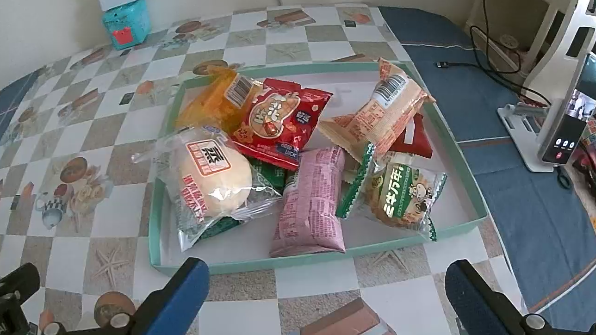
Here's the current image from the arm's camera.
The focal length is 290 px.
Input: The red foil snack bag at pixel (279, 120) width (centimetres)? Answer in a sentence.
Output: The red foil snack bag at pixel (279, 120) measures 5.9 centimetres across.
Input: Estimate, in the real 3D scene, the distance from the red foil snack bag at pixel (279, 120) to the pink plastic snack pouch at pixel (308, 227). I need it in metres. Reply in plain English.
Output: Straight-line distance, the red foil snack bag at pixel (279, 120) to the pink plastic snack pouch at pixel (308, 227): 0.094 metres.
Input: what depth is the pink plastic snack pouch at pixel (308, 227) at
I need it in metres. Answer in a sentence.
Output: Along the camera's viewing axis, the pink plastic snack pouch at pixel (308, 227) is 0.202 metres out.
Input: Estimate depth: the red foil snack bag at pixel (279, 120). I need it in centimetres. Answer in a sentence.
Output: Along the camera's viewing axis, the red foil snack bag at pixel (279, 120) is 23.6 centimetres out.
